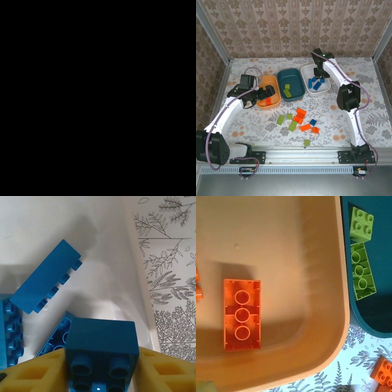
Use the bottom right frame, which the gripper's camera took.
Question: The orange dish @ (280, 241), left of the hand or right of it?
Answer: Left

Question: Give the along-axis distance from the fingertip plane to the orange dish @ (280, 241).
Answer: 17.1 cm

